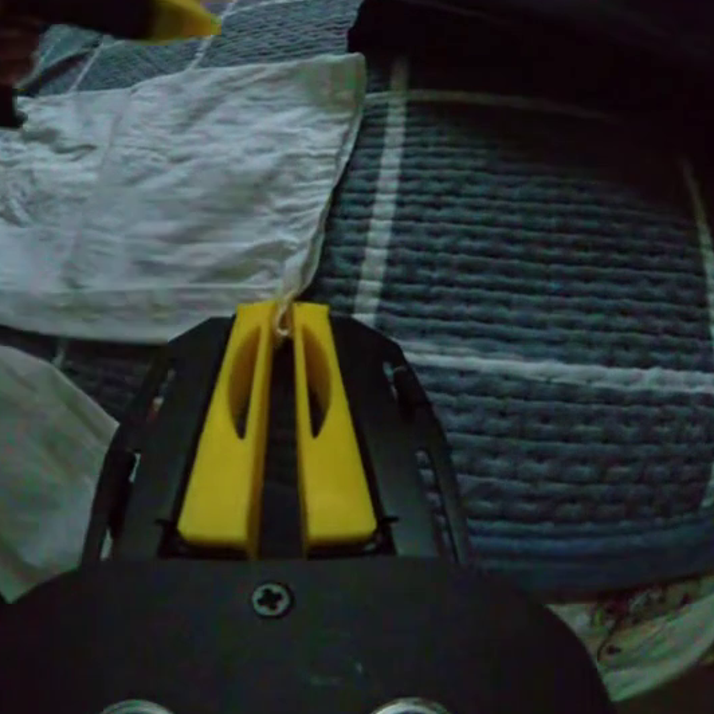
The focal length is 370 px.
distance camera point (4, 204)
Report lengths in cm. The range from the camera to point (4, 204) is 29.4 centimetres.
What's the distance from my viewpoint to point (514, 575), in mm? The estimated depth of point (514, 575) from the camera is 190 millimetres.
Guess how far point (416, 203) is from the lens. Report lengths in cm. The estimated depth of point (416, 203) from the camera is 24.5 centimetres.
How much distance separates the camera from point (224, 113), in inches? Point (224, 113) lies at roughly 11.2 inches from the camera.
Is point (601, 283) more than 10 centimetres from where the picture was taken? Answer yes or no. yes
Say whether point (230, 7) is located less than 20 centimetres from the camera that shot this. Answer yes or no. no
